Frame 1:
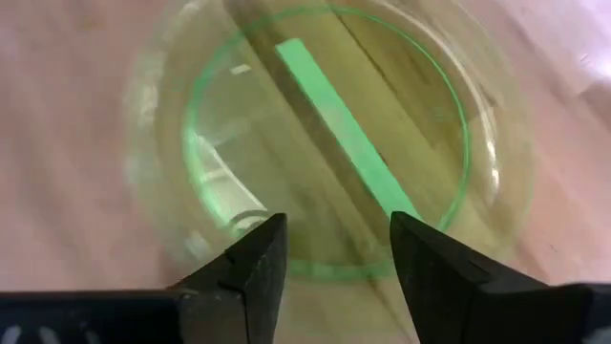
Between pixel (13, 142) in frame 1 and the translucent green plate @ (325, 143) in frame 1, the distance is 0.113 meters.
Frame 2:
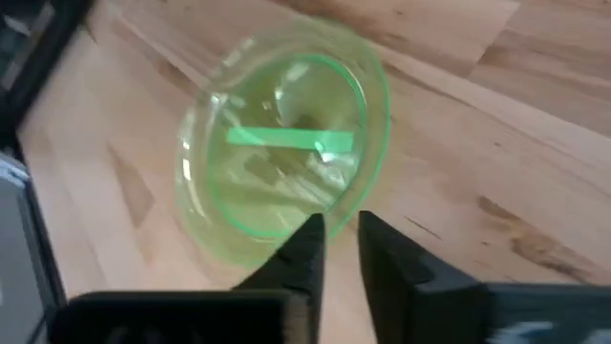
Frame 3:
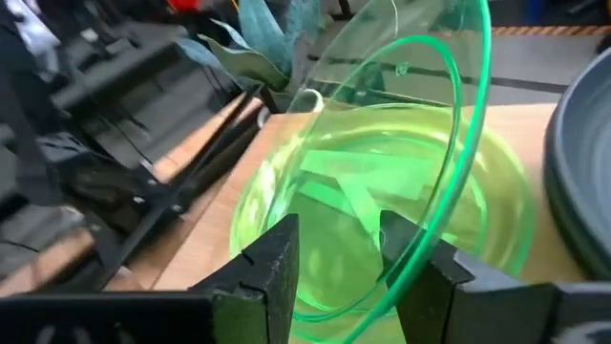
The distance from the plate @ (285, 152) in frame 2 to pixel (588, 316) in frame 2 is 0.168 meters.
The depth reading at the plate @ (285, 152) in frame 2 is 0.194 meters.
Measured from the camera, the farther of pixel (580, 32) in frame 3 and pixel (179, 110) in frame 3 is pixel (179, 110) in frame 3.
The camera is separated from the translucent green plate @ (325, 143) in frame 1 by 0.126 meters.
